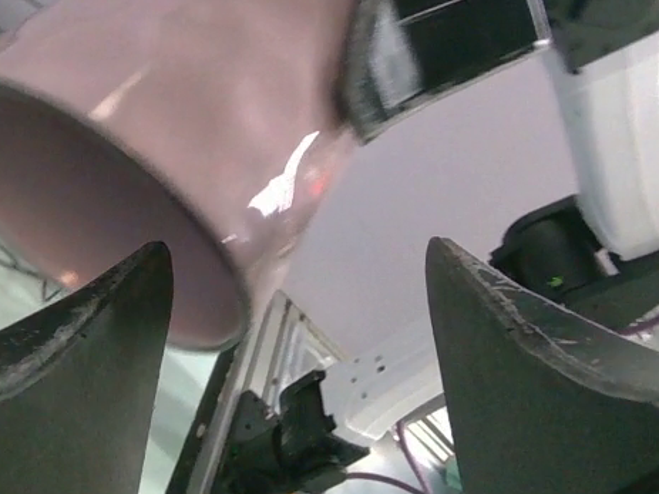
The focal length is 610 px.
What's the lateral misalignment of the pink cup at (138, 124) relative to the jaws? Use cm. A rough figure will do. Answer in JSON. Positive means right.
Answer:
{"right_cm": -3}
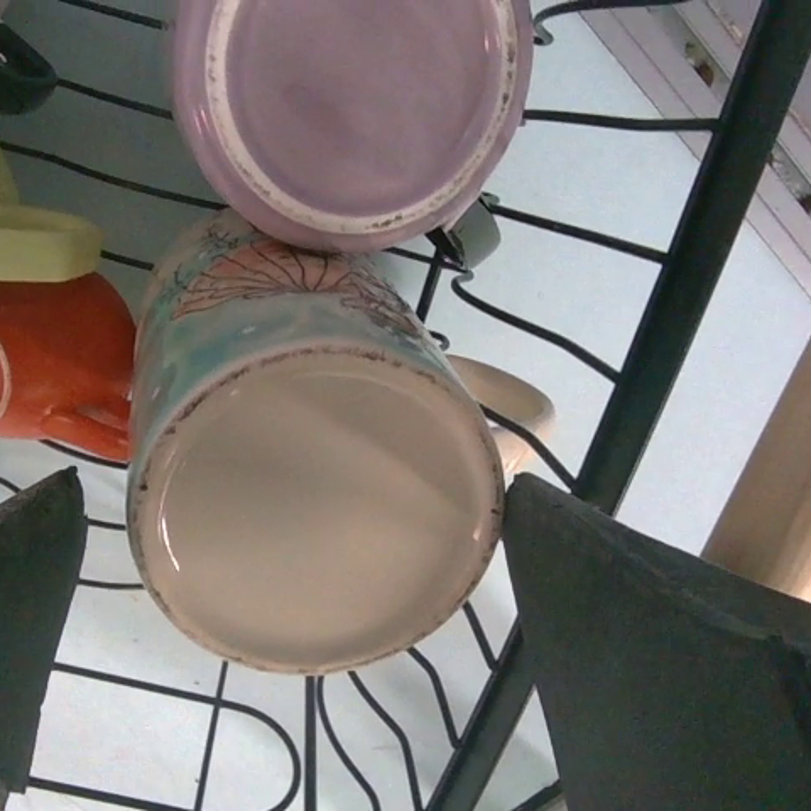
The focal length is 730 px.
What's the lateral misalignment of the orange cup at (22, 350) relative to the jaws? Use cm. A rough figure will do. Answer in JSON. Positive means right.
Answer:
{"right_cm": -8}
